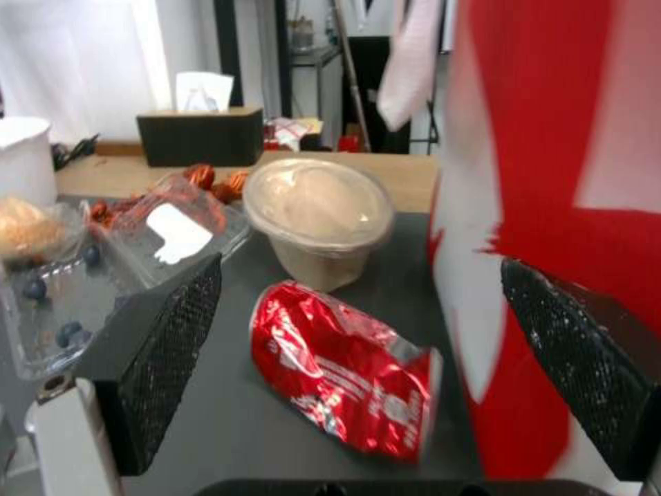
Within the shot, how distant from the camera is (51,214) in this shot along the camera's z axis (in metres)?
0.41

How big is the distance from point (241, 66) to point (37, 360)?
0.77 m

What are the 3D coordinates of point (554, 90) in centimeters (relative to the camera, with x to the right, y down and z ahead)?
(8.4, -4.4, 12.4)

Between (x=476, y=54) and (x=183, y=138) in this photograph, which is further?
(x=183, y=138)

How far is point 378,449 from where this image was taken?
0.21 meters

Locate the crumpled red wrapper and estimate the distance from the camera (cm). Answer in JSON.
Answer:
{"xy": [344, 366], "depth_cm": 22.7}

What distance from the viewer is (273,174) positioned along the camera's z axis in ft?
1.45

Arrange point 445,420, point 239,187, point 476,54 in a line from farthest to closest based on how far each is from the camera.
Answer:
point 239,187, point 445,420, point 476,54

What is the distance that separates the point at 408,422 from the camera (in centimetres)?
20.1

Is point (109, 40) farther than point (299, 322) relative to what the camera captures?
Yes

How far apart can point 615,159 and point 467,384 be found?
14.4 cm

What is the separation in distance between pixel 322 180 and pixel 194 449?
0.882 ft

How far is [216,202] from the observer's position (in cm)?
44.6

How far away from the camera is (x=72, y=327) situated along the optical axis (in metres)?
0.30

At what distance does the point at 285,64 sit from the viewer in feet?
4.34

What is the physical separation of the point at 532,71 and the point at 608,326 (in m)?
0.09

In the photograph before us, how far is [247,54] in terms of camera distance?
0.94m

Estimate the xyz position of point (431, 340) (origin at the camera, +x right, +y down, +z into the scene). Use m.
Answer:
(0.092, 0.063, 0.303)
